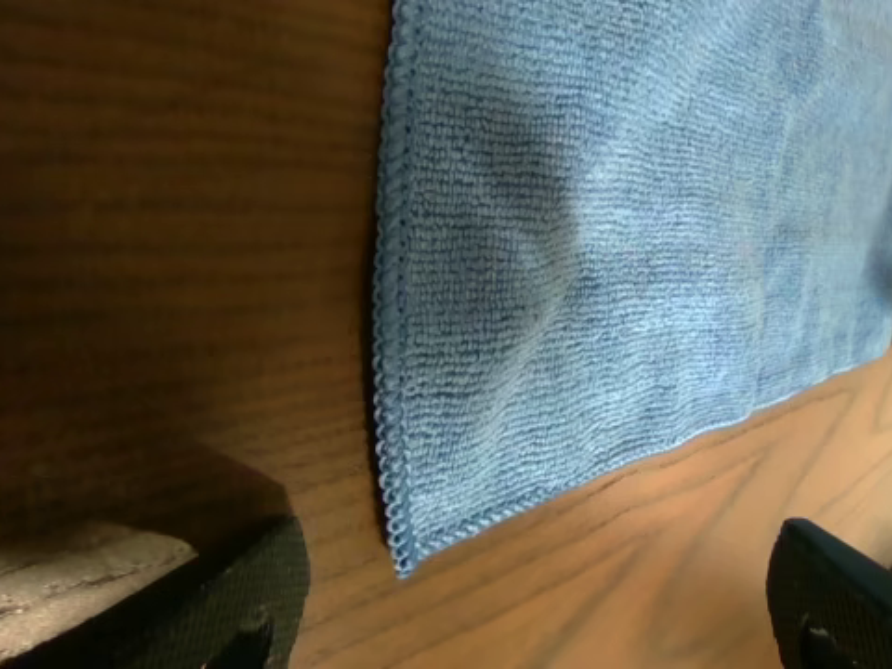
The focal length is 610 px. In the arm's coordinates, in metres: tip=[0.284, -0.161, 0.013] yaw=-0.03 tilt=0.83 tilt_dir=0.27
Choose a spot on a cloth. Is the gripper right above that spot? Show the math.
Cloth: pixel (651, 149)
Going straight down, the gripper lands at: (417, 488)
Error right in the image ≈ 0.072 m
Error up in the image ≈ 0.064 m
Image right, in the arm's axes = (cos(yaw), sin(yaw)) = (cos(-0.03), sin(-0.03)) = (1.000, -0.030)
Image up, in the arm's axes = (-sin(yaw), cos(yaw)) = (0.030, 1.000)
Move = error right · image right + error up · image up = 0.072 · (1.000, -0.030) + 0.064 · (0.030, 1.000) = (0.074, 0.062) m
New position = tip + move = (0.284, -0.161) + (0.074, 0.062) = (0.358, -0.099) m
Distance to move = √(0.074² + 0.062²) = 0.097 m
Lined up (within 0.02 m)? 0.097 ≥ 0.02, so no
